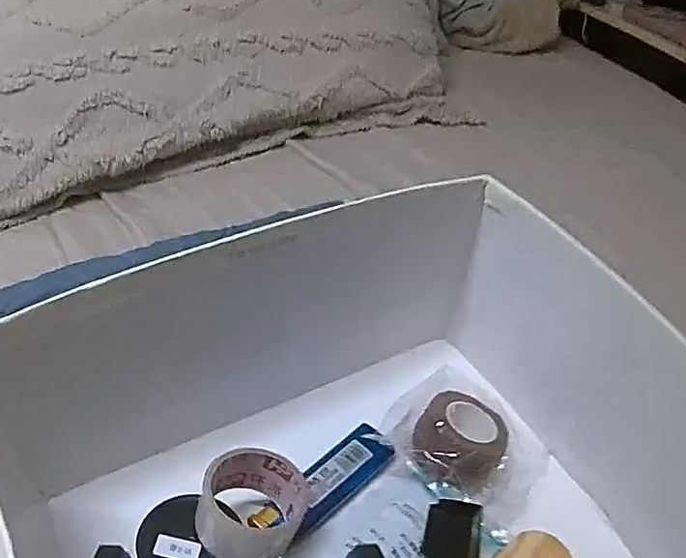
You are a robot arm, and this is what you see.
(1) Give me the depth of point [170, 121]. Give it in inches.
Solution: 20.7 in, roughly.
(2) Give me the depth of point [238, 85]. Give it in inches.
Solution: 22.1 in, roughly.
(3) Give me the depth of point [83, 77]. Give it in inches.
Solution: 19.3 in, roughly.
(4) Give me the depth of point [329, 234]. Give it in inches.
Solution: 10.3 in, roughly.
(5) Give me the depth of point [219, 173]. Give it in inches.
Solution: 21.4 in, roughly.
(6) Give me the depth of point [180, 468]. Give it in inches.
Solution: 10.8 in, roughly.
